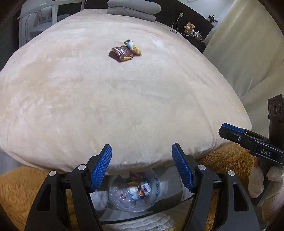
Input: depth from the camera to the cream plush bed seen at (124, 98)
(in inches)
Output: 8.8 inches
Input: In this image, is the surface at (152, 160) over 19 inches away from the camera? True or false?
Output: False
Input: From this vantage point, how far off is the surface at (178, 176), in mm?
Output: 663 millimeters
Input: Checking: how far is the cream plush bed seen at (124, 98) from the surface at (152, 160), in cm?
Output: 13.9 centimeters
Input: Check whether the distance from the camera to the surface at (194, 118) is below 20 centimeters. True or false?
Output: False
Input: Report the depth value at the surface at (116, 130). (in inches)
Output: 7.4 inches
